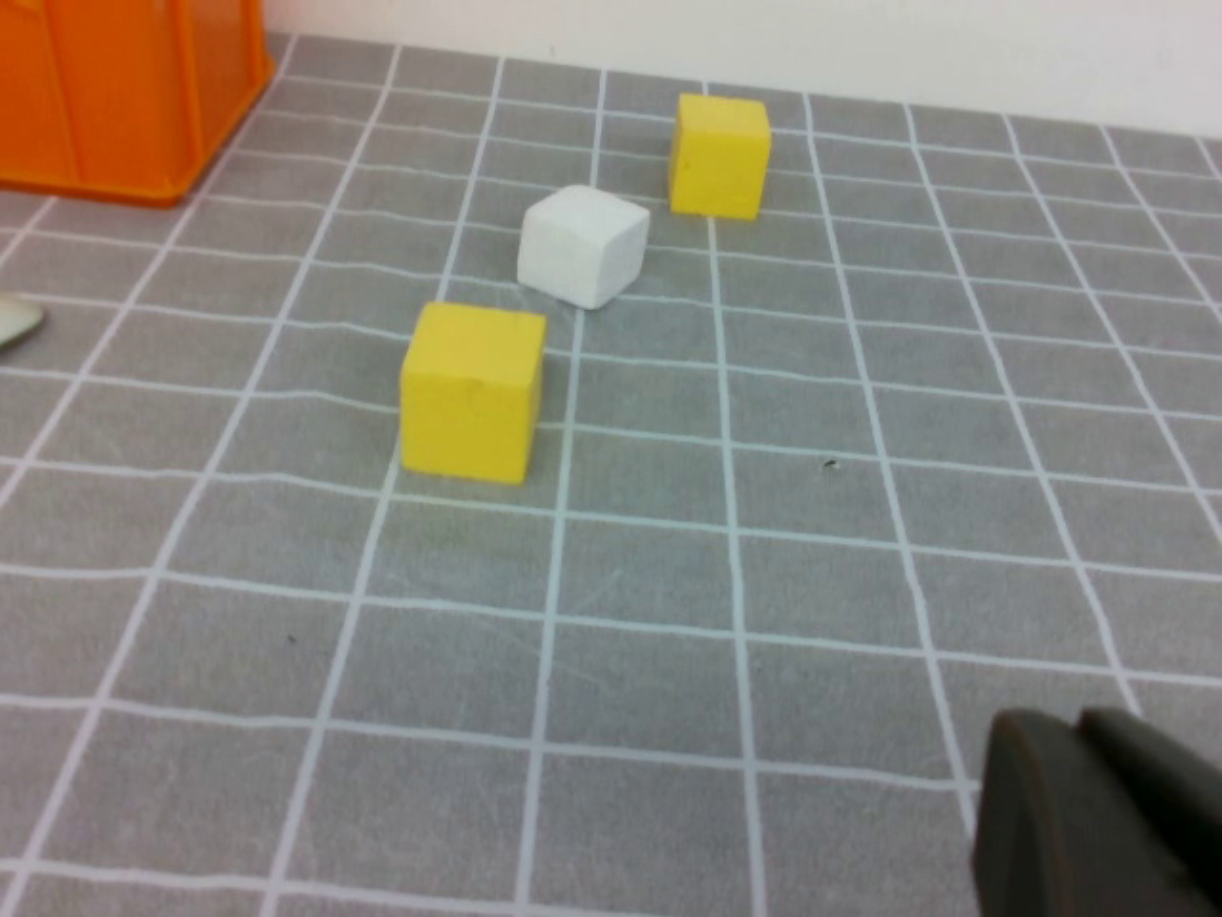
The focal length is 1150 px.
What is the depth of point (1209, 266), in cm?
48.7
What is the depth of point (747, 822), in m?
0.258
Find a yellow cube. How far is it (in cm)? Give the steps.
Position in the image: (472, 367)
Endpoints: (458, 476), (481, 308)
Size in pixels = √((481 − 458)² + (476 − 308)²) = 170 px
Physical size ≈ 4.9 cm
Distance from the camera = focal length × physical size ÷ size in pixels = 1150 × 4.9 ÷ 170 = 33.1 cm
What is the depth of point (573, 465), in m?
0.344
